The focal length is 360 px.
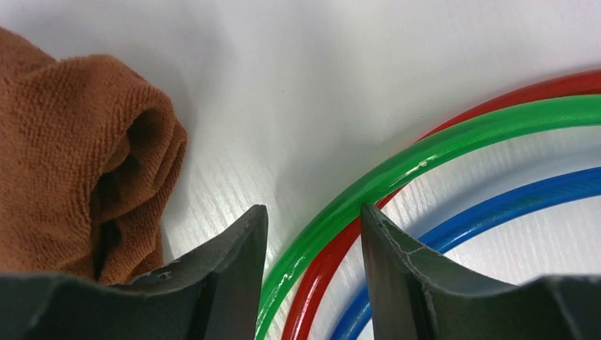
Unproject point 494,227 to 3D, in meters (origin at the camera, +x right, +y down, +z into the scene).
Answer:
(0.093, 0.028, 0.165)

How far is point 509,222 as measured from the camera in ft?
0.540

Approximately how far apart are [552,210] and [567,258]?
26 millimetres

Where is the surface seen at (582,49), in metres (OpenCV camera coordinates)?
(0.124, -0.053, 0.149)

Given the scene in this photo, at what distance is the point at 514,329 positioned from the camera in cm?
3.9

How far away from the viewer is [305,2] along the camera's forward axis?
0.155m

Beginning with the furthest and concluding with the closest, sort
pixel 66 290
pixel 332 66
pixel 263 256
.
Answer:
pixel 332 66 → pixel 263 256 → pixel 66 290

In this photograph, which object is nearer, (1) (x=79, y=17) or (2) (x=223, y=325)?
(2) (x=223, y=325)

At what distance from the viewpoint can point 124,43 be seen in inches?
6.47

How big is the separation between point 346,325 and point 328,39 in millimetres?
136

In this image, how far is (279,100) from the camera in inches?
6.44

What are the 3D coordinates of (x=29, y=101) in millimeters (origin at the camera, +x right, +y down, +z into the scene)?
(-75, -19, 101)

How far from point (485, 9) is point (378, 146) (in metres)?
0.075

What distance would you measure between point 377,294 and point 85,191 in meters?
0.094

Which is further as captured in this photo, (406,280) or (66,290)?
(406,280)

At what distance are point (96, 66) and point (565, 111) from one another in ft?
0.570

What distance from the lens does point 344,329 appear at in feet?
0.569

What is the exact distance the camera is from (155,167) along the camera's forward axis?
140 mm

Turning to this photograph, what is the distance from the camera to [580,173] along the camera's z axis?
150 mm

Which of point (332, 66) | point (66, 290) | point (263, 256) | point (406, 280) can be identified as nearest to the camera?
point (66, 290)

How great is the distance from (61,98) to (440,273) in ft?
0.366

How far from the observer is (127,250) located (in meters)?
0.154

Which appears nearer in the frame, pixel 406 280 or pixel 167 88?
pixel 406 280
